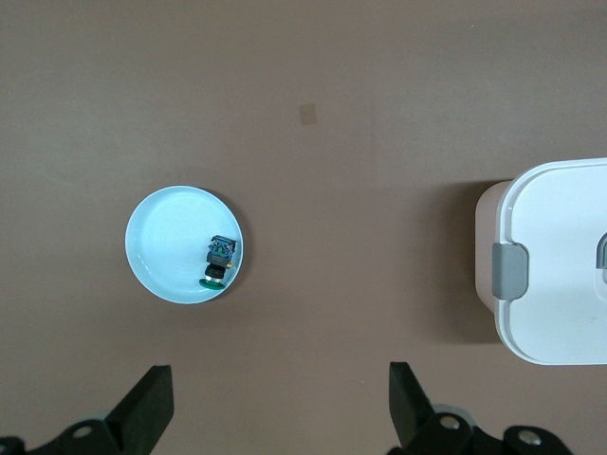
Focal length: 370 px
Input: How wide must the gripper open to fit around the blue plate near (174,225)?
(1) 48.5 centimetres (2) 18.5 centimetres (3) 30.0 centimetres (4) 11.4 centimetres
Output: 2
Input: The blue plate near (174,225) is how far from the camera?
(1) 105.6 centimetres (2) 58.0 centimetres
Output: 2
